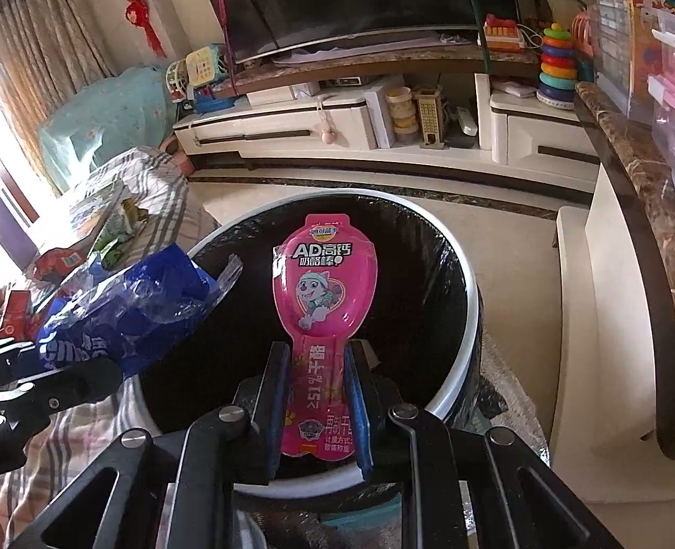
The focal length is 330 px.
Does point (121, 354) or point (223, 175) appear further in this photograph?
point (223, 175)

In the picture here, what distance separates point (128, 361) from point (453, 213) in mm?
937

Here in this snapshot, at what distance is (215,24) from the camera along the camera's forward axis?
1.239m

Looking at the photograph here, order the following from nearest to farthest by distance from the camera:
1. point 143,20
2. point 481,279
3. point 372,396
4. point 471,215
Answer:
point 372,396
point 481,279
point 471,215
point 143,20

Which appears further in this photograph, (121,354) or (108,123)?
(108,123)

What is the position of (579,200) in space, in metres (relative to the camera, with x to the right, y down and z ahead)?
(0.753, -0.218, 0.779)

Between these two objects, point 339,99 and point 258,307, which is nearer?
point 258,307

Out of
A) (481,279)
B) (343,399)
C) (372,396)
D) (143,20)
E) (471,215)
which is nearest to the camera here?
(372,396)

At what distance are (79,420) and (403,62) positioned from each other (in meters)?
1.039

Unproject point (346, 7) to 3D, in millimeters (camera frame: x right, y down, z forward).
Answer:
(55, -937, 860)

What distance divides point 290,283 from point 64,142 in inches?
81.29

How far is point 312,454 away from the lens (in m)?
0.100

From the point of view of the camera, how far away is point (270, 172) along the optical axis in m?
1.371

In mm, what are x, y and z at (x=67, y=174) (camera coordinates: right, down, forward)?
(-1668, -621, 1425)

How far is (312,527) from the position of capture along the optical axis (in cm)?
30.2

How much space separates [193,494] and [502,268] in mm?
821

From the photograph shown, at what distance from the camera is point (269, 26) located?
3.374ft

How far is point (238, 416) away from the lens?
7.3 centimetres

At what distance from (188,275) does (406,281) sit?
14.5 centimetres

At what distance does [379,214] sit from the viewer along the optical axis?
0.215 m

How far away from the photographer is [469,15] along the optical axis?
2.318 feet

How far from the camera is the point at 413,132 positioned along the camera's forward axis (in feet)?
3.311

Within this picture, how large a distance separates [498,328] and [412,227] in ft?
1.809
